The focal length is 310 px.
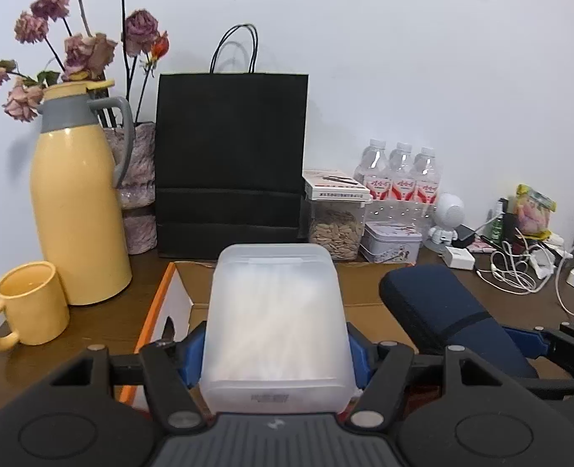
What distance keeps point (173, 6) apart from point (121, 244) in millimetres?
482

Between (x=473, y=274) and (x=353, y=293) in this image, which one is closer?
(x=353, y=293)

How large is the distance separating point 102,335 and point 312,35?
24.98 inches

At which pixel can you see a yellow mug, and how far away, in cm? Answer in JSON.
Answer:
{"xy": [27, 304], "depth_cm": 26.6}

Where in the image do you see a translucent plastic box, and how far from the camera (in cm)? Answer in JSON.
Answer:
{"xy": [275, 321], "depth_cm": 12.3}

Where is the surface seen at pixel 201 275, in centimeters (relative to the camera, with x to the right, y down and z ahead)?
(-11.1, 5.3, 38.8)

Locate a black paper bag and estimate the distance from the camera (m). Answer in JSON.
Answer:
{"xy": [230, 161], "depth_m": 0.504}

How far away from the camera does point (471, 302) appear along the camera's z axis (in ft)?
0.598

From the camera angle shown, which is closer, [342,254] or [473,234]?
[342,254]

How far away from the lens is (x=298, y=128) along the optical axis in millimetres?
486

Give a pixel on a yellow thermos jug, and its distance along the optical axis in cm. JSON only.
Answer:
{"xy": [75, 203], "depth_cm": 33.6}

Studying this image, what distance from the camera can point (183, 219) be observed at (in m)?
0.528

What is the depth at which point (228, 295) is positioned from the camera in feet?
0.434

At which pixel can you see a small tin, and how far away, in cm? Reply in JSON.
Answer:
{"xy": [391, 241], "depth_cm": 55.9}

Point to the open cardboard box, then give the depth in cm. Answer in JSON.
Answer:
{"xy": [176, 287], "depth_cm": 35.9}

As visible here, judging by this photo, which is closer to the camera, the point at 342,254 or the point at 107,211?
the point at 107,211

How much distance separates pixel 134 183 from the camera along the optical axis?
489 mm

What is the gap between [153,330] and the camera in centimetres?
26.3

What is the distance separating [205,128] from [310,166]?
0.240 metres

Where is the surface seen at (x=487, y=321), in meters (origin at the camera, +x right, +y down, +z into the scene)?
(0.132, 0.055, 0.166)

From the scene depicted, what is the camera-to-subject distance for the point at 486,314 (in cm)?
17.2

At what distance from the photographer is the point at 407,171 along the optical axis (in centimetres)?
63.2

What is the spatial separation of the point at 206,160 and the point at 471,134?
2.010ft
